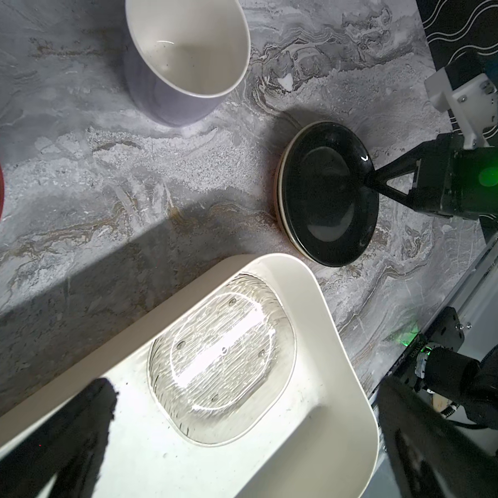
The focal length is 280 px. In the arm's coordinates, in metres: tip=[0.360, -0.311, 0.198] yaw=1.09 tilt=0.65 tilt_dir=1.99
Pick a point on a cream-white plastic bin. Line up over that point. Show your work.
Cream-white plastic bin: pixel (307, 452)
Where the gripper would land: (173, 314)
Error right in the picture ≈ 0.165 m
Error up in the picture ≈ -0.179 m
Picture right, in the arm's axes = (cos(yaw), sin(yaw)) = (cos(1.09), sin(1.09)) = (0.462, 0.887)
Picture up, in the arm's axes = (-sin(yaw), cos(yaw)) = (-0.887, 0.462)
Move = error right * picture right + error up * picture up = 0.165 * (0.462, 0.887) + (-0.179) * (-0.887, 0.462) = (0.235, 0.064) m
Target = tip + move = (0.360, -0.311) + (0.235, 0.064) = (0.595, -0.247) m
Distance to move = sqrt(0.235^2 + 0.064^2) = 0.244 m
Lined up before moving (within 0.02 m)? 0.244 >= 0.02, so no
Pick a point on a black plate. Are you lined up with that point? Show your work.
Black plate: pixel (327, 203)
Where the gripper would land: (173, 314)
Error right in the picture ≈ 0.197 m
Error up in the picture ≈ 0.092 m
Picture right, in the arm's axes = (cos(yaw), sin(yaw)) = (cos(1.09), sin(1.09)) = (0.462, 0.887)
Picture up, in the arm's axes = (-sin(yaw), cos(yaw)) = (-0.887, 0.462)
Move = error right * picture right + error up * picture up = 0.197 * (0.462, 0.887) + 0.092 * (-0.887, 0.462) = (0.009, 0.217) m
Target = tip + move = (0.360, -0.311) + (0.009, 0.217) = (0.369, -0.094) m
Distance to move = sqrt(0.009^2 + 0.217^2) = 0.217 m
Lined up (within 0.02 m)? 0.217 >= 0.02, so no
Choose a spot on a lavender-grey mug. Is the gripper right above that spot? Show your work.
Lavender-grey mug: pixel (185, 61)
Where the gripper would land: (173, 314)
Error right in the picture ≈ 0.023 m
Error up in the picture ≈ 0.209 m
Picture right, in the arm's axes = (cos(yaw), sin(yaw)) = (cos(1.09), sin(1.09)) = (0.462, 0.887)
Picture up, in the arm's axes = (-sin(yaw), cos(yaw)) = (-0.887, 0.462)
Move = error right * picture right + error up * picture up = 0.023 * (0.462, 0.887) + 0.209 * (-0.887, 0.462) = (-0.175, 0.117) m
Target = tip + move = (0.360, -0.311) + (-0.175, 0.117) = (0.185, -0.194) m
Distance to move = sqrt((-0.175)^2 + 0.117^2) = 0.211 m
Lined up (within 0.02 m)? 0.211 >= 0.02, so no
